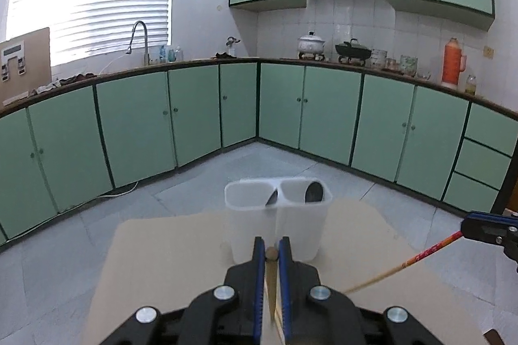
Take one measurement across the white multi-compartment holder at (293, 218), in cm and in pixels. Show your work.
Real size ≈ 14.0 cm
Edges: (227, 221), (325, 218)
Size in the image = √((325 − 227)² + (221 − 218)²) = 98 px
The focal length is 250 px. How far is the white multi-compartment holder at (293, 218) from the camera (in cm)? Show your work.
Distance from the camera = focal length × real size ÷ size in the image = 250 × 14.0 ÷ 98 = 35.7 cm
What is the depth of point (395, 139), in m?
1.497
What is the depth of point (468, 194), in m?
1.260
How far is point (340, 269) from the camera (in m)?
0.383
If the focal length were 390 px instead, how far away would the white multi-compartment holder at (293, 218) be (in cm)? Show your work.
Distance from the camera = focal length × real size ÷ size in the image = 390 × 14.0 ÷ 98 = 55.7 cm
